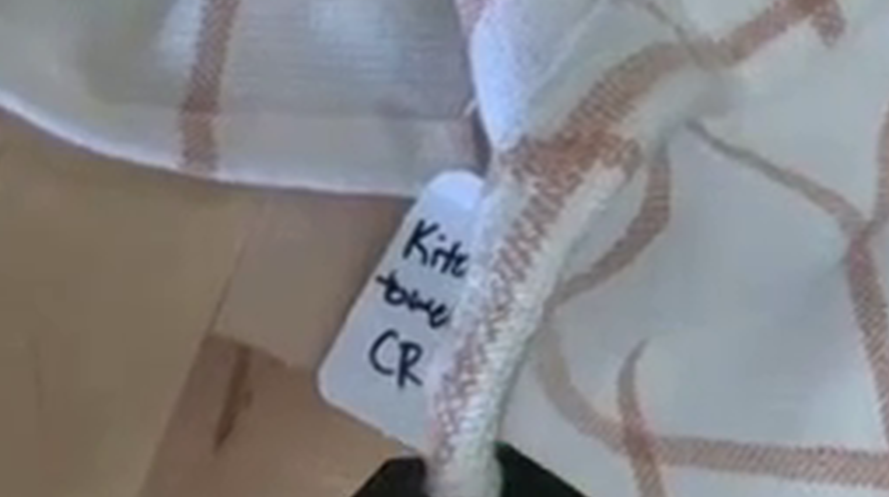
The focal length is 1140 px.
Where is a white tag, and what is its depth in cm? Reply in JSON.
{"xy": [390, 351], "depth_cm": 21.0}
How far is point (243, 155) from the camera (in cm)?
20.2
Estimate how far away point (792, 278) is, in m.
0.215
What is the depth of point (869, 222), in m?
0.220
